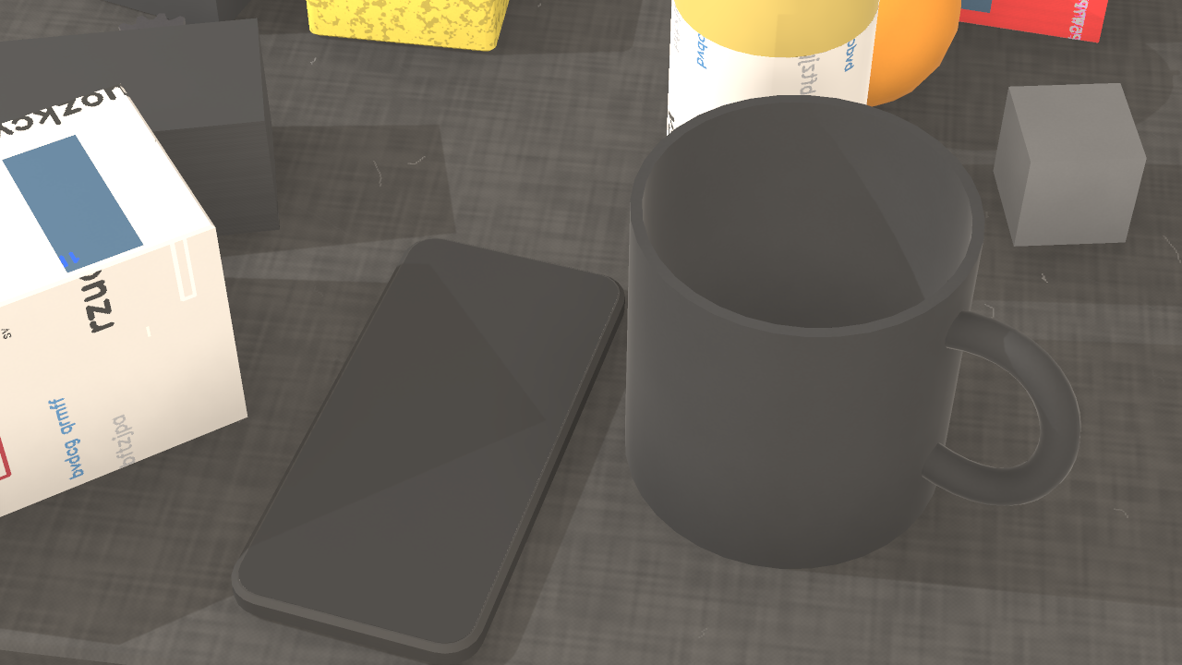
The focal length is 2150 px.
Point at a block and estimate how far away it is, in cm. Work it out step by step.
Location: (1068, 164)
Edge pixels: (1067, 85), (1072, 244)
Size in the image = sqrt((1072 - 1067)**2 + (244 - 85)**2) = 159 px
Physical size ~ 4.8 cm
Distance from the camera = focal length * physical size / size in the image = 2150 * 4.8 / 159 = 64.9 cm
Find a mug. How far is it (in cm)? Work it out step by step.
Location: (814, 402)
Edge pixels: (744, 100), (888, 543)
Size in the image = sqrt((888 - 744)**2 + (543 - 100)**2) = 466 px
Physical size ~ 12.3 cm
Distance from the camera = focal length * physical size / size in the image = 2150 * 12.3 / 466 = 56.7 cm
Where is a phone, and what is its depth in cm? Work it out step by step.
Location: (432, 453)
Edge pixels: (324, 400), (546, 495)
Size in the image = sqrt((546 - 324)**2 + (495 - 400)**2) = 241 px
Physical size ~ 7.0 cm
Distance from the camera = focal length * physical size / size in the image = 2150 * 7.0 / 241 = 62.4 cm
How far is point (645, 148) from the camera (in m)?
0.682
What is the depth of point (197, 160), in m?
0.631
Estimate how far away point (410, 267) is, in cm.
63.3
